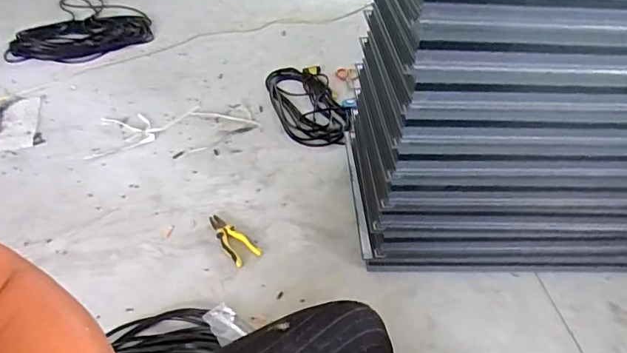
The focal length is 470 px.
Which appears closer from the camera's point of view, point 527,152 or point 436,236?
point 527,152

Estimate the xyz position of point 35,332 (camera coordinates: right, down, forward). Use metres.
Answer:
(-0.161, 0.091, 0.277)

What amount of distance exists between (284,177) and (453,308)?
0.610 m

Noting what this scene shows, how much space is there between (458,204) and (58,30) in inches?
65.40

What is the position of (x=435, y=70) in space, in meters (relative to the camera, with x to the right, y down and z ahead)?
(0.214, -0.186, 0.823)

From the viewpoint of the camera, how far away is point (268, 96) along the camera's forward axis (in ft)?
5.946

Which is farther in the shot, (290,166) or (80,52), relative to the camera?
(80,52)

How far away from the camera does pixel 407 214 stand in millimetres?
1039

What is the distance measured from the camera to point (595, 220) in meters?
1.085

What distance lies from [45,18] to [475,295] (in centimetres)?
210.4

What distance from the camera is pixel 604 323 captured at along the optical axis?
1052mm

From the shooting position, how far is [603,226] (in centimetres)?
109.9

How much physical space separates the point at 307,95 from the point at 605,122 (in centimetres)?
109.7

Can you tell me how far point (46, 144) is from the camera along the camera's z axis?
143.3 cm

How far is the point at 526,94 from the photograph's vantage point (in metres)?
0.859

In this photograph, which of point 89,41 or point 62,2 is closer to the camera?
point 89,41

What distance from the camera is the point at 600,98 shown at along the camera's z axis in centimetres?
88.0

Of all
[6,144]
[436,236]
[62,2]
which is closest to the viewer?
[436,236]

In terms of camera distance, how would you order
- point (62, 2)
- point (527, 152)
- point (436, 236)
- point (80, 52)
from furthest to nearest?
point (62, 2)
point (80, 52)
point (436, 236)
point (527, 152)

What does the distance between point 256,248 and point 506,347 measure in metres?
0.612

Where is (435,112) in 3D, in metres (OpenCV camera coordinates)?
(0.227, -0.118, 0.870)

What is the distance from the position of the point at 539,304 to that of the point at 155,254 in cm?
91.9

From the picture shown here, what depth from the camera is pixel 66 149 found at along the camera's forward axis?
1441 mm
